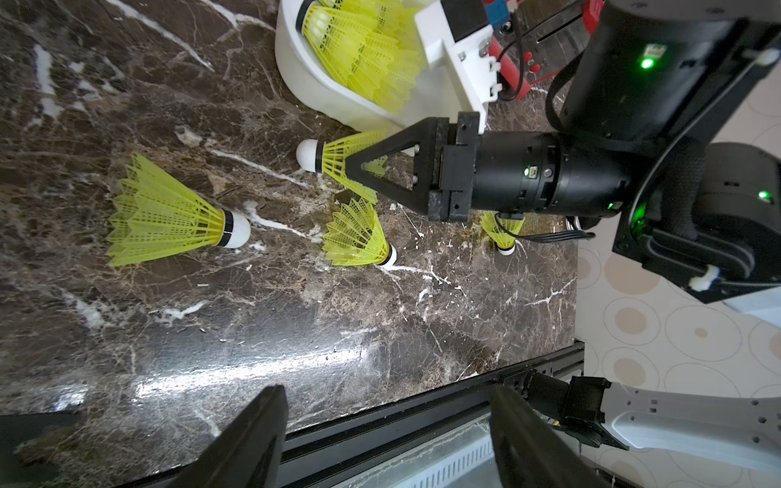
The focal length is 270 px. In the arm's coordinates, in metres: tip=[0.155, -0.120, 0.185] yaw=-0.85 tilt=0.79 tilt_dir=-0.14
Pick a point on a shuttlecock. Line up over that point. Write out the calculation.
Shuttlecock: pixel (164, 221)
Going straight down, the gripper lands at: (260, 307)
Gap right in the image ~ -0.064 m
Gap up in the image ~ 0.065 m
Image right, in the arm's axes = (cos(yaw), sin(yaw)) = (cos(-0.85), sin(-0.85)) = (0.660, -0.751)
Image up, in the arm's axes = (-sin(yaw), cos(yaw)) = (0.751, 0.660)
Move = gap right * image right + gap up * image up = -0.064 * (0.660, -0.751) + 0.065 * (0.751, 0.660) = (0.007, 0.091) m
Target = tip + move = (0.155, -0.120) + (0.007, 0.091) = (0.162, -0.029) m
Distance to move = sqrt(0.007**2 + 0.091**2) = 0.091 m
Lined up to begin with (within 0.02 m)? 0.091 >= 0.02, so no
